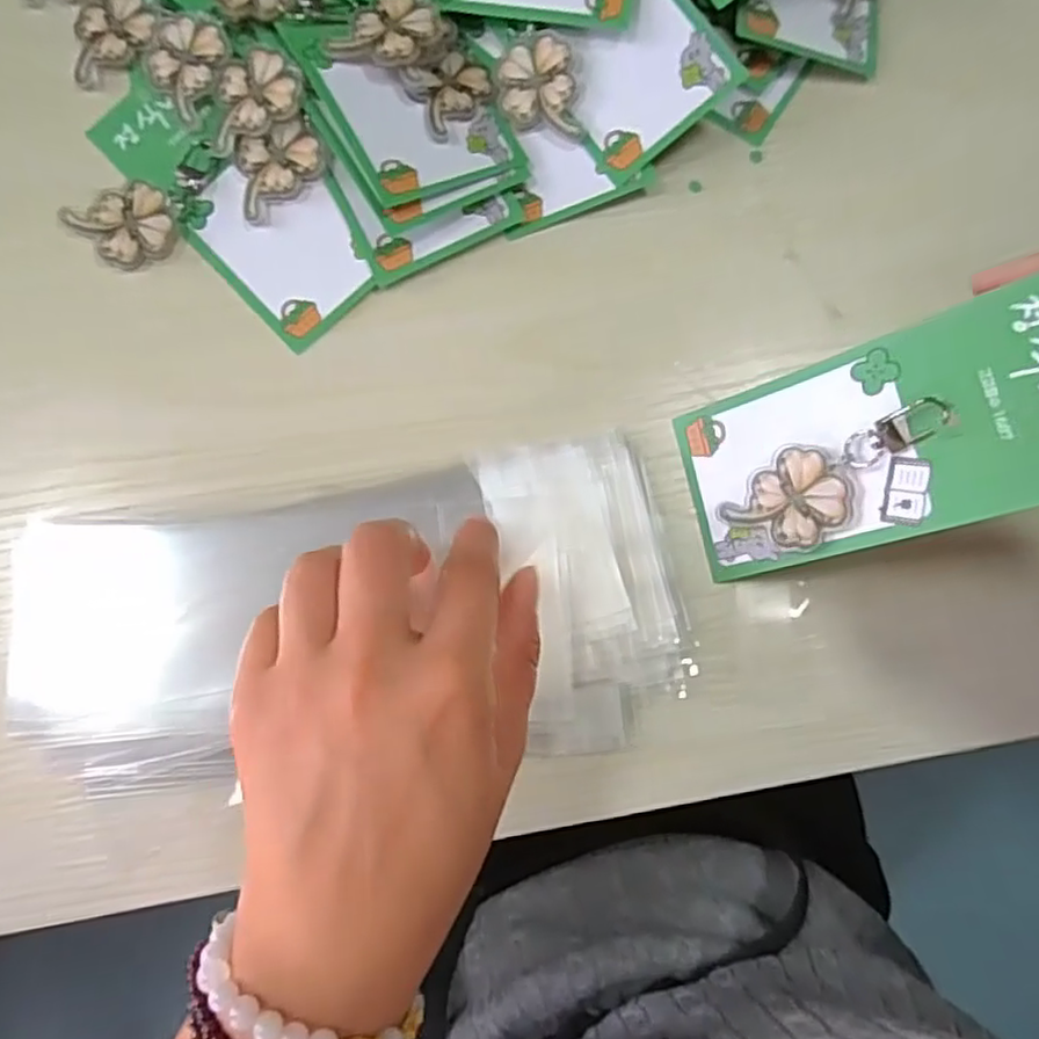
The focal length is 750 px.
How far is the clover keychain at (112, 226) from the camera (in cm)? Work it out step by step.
Endpoints: (74, 233), (166, 194)
True size ≈ 3.9 cm
Size in the image = √((166 − 74)² + (233 − 194)²) = 100 px
Distance = focal length × true size ÷ size in the image = 750 × 3.9 ÷ 100 = 29.2 cm
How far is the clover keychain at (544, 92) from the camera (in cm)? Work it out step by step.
Endpoints: (534, 31), (534, 128)
True size ≈ 3.9 cm
Size in the image = 128 − 31 = 97 px
Distance = focal length × true size ÷ size in the image = 750 × 3.9 ÷ 97 = 30.2 cm
